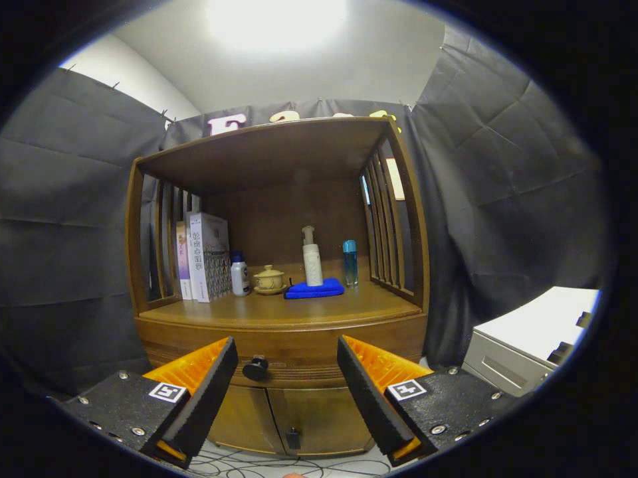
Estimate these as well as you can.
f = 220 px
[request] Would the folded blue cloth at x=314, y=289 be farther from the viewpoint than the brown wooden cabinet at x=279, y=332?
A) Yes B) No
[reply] A
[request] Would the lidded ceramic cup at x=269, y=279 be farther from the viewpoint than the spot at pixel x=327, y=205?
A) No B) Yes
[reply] A
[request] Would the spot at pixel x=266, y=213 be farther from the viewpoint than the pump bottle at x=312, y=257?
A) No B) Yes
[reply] B
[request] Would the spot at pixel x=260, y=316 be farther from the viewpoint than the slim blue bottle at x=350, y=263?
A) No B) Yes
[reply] A
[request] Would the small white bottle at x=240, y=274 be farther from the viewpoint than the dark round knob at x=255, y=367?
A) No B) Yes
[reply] B
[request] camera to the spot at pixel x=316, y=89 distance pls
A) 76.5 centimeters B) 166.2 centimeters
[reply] B
